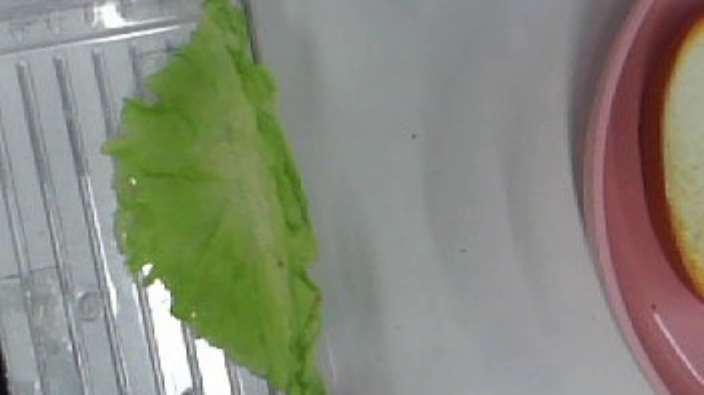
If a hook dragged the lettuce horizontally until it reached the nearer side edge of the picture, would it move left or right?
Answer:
left
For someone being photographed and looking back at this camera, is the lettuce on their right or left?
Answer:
right
